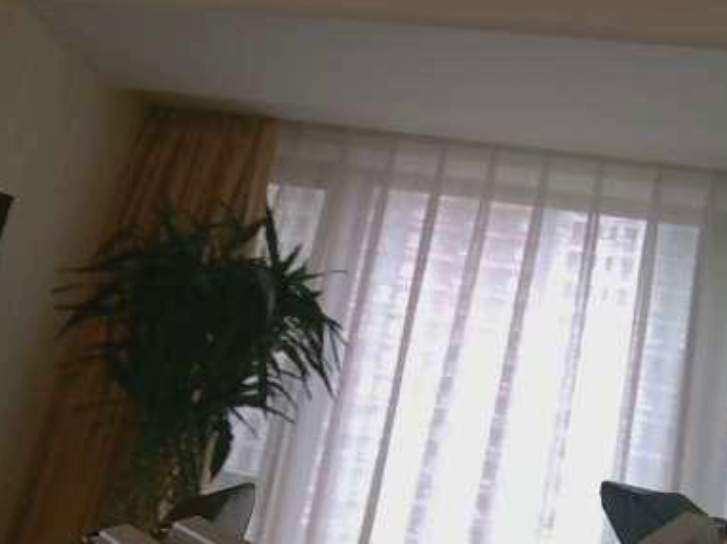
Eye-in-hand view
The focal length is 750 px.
viewer distance to point (577, 541) - 2.3 meters
point (158, 198) distance from lens - 2.7 meters
distance from point (278, 162) to point (577, 541) - 1.7 meters
closer one (point (2, 58), point (278, 162)) - point (2, 58)
shallower of point (413, 295) and point (136, 371) - point (136, 371)
